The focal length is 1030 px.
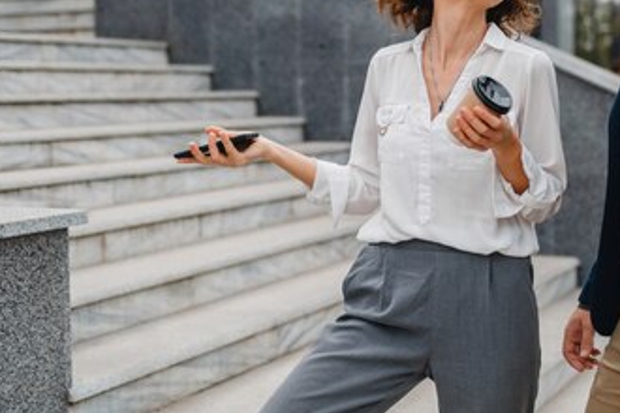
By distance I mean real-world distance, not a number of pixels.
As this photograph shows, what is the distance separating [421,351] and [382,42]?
16.8ft

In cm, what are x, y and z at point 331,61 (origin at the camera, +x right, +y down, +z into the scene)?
(16, -107, 754)

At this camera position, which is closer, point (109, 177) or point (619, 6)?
point (109, 177)

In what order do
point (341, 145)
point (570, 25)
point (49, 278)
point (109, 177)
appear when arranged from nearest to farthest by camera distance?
point (49, 278) → point (109, 177) → point (341, 145) → point (570, 25)

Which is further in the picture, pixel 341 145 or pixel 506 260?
pixel 341 145

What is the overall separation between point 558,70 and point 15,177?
129 inches

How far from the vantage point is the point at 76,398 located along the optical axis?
3.51m

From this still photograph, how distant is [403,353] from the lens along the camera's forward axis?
236 cm

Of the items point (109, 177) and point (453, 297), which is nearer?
point (453, 297)

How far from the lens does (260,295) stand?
16.2 feet

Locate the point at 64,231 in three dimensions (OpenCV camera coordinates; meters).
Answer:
(-0.78, 0.08, 3.39)

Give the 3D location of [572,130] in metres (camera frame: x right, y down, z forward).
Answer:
(1.63, -0.47, 6.31)

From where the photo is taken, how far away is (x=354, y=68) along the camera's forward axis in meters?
7.45

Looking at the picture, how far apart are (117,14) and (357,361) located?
640 cm

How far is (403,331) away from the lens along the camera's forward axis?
7.81ft

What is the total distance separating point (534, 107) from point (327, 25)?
17.2 ft

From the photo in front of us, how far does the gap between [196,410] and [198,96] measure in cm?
373

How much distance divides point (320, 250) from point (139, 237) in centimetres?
107

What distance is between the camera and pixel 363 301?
7.97 feet

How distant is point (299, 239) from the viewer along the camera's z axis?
5.51 m

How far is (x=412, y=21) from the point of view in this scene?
275cm

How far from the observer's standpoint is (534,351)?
239cm

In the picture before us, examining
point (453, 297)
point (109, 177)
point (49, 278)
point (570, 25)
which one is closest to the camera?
point (453, 297)
